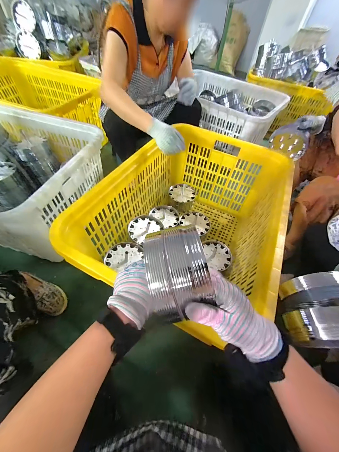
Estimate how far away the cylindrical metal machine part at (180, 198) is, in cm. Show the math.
Endpoints: (181, 183), (181, 213)
Physical span ≈ 18.2 cm
Span in pixels = 213 - 183 = 30 px
Focal length ≈ 180 px
Depth = focal length × physical span / span in pixels = 180 × 18.2 / 30 = 109.2 cm
